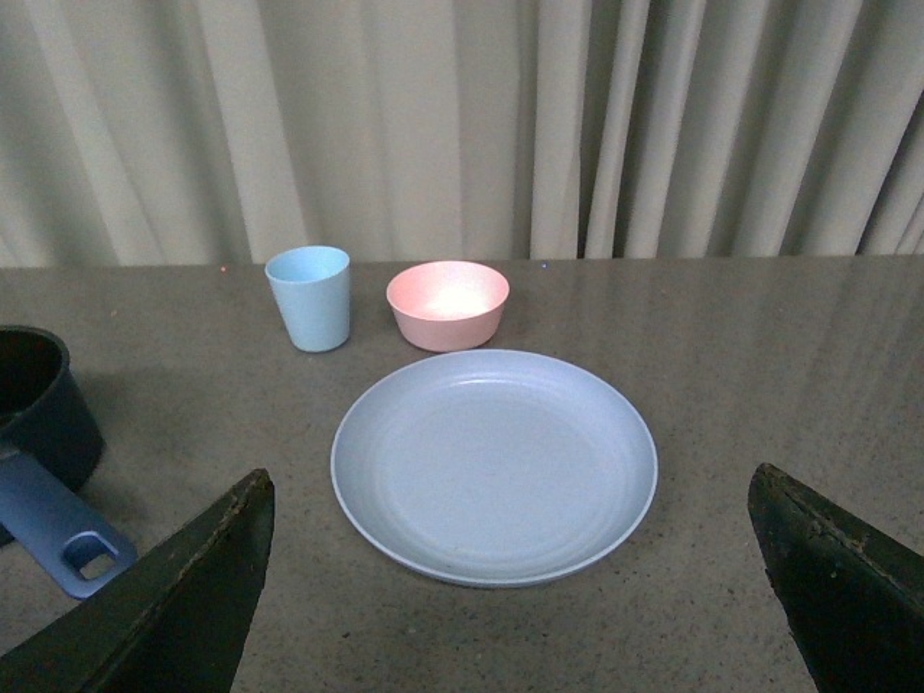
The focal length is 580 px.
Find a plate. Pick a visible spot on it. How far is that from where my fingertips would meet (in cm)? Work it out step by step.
Where the fingertips would meet: at (507, 482), depth ≈ 10.0 cm
Plate: at (495, 468), depth ≈ 40.9 cm
Ahead = object depth − fingertip depth = 40.9 − 10.0 = 30.9 cm
Right of the fingertips ≈ 1.6 cm
Down from the fingertips ≈ 5.9 cm
Distance = √(ahead² + right² + down²) = √(30.9² + 1.6² + 5.9²) = 31.5 cm
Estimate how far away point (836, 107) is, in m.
0.630
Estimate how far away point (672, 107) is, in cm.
60.1
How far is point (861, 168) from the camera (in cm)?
64.4
